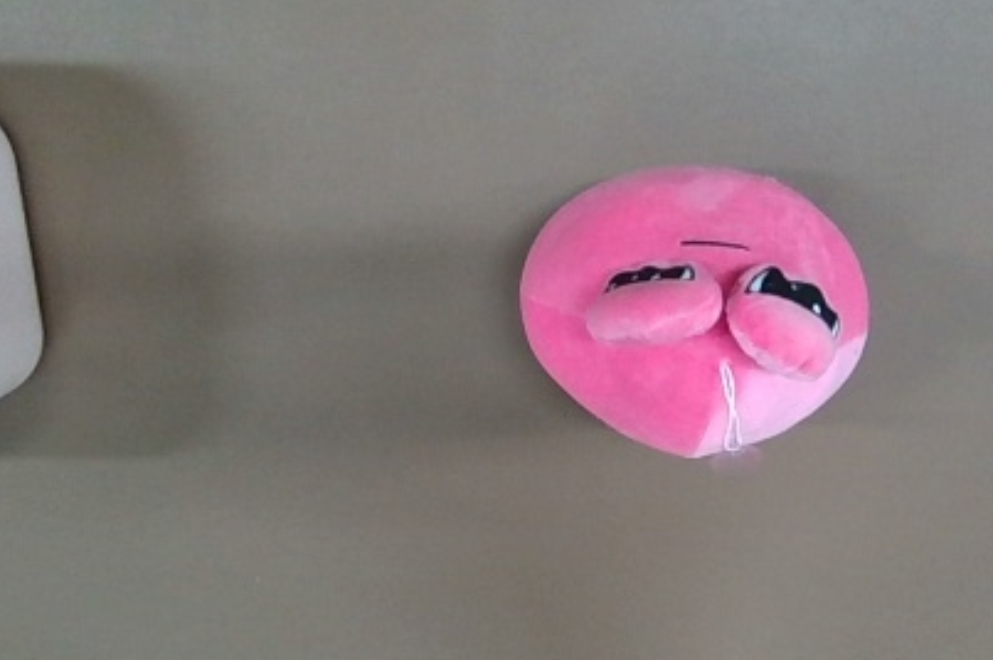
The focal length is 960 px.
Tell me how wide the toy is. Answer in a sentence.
It's about 17 cm across.
